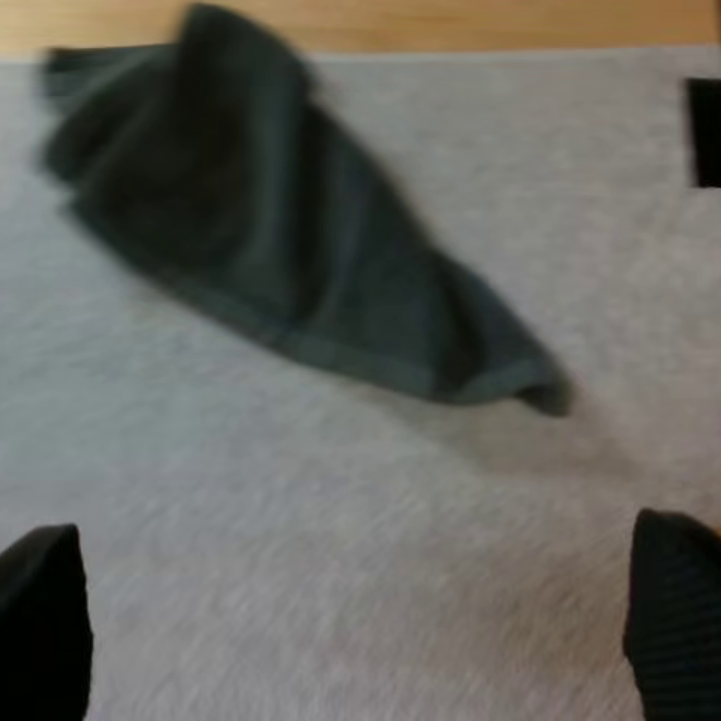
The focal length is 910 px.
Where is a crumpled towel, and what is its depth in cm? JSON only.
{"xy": [269, 239], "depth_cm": 43.2}
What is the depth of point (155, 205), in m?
0.437
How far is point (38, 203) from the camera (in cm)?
48.4
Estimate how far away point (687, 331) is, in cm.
41.9
